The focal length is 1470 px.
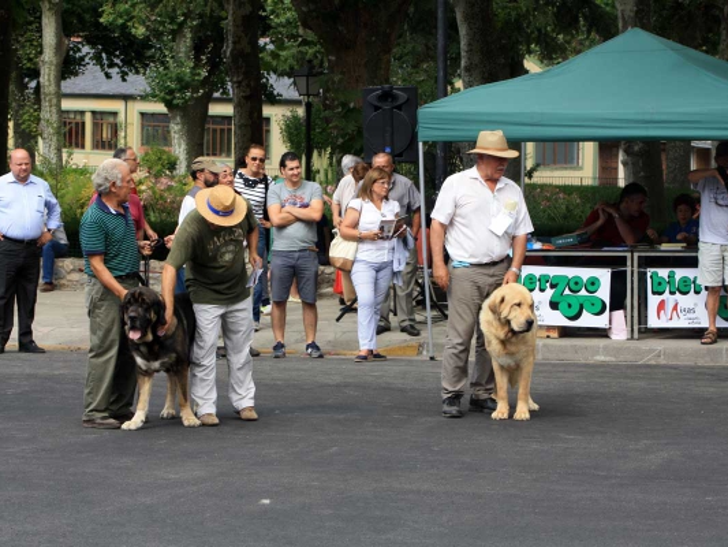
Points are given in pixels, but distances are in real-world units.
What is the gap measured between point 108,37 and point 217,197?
4831 cm

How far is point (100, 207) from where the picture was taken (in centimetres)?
979

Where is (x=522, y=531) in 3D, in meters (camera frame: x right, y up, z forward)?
(0.75, -1.22, 6.95)

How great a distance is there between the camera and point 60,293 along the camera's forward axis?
19384 mm

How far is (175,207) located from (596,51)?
11.1 meters

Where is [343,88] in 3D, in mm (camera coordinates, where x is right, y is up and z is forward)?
(-289, 2615, 20779)

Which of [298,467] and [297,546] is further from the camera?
[298,467]

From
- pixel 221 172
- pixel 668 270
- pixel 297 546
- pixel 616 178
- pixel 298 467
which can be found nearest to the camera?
pixel 297 546

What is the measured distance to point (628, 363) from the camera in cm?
1411

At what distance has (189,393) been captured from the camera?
10683mm

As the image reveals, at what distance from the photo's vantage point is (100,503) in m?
7.53

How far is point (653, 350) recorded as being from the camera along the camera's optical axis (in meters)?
14.2

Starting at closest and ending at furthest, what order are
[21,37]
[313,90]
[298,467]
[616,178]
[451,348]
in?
[298,467], [451,348], [313,90], [21,37], [616,178]

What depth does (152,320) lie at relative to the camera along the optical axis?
9401 mm

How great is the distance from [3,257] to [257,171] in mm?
2549

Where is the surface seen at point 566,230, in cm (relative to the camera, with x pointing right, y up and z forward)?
(345, 73, 2511)

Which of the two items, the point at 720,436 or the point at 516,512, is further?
the point at 720,436

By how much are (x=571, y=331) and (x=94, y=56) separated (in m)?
43.9

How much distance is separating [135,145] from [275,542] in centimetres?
6901

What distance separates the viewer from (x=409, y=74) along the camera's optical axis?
4364 cm

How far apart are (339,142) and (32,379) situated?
8.77 metres

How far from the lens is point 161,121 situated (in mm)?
74716
